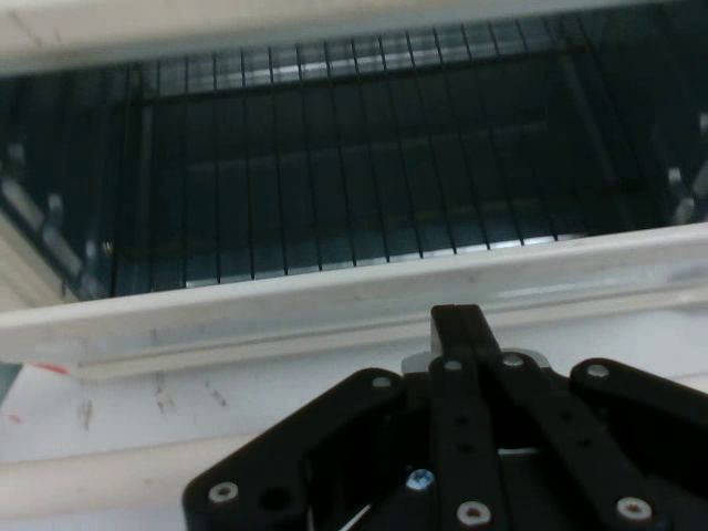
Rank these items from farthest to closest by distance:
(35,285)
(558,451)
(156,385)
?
(156,385)
(35,285)
(558,451)

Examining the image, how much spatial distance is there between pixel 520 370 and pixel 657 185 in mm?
356

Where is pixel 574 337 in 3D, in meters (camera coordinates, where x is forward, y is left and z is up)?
(0.465, -0.152, -0.051)

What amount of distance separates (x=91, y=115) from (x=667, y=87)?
0.38 meters

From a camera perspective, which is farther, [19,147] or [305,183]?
[305,183]

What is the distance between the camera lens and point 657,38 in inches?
16.90

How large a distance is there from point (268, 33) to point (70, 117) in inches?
10.15

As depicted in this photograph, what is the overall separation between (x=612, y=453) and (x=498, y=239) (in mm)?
385

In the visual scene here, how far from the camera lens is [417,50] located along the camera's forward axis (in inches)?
22.35

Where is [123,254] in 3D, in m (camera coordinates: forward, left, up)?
(0.468, 0.161, 0.007)

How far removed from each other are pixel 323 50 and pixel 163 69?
0.440ft

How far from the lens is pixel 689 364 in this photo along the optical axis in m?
0.45

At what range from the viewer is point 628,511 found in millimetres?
94

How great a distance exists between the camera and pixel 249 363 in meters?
0.49

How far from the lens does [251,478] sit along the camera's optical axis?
112 mm

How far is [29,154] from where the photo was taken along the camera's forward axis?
0.37m

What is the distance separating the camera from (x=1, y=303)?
34.3 cm

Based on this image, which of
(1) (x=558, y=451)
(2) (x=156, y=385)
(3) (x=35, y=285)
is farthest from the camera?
(2) (x=156, y=385)

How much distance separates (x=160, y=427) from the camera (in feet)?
1.54

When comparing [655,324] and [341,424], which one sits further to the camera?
[655,324]

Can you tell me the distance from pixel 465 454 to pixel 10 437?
0.46 m

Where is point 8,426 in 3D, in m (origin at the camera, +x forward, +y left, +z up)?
(0.481, 0.246, -0.115)

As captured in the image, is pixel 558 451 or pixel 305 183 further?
pixel 305 183
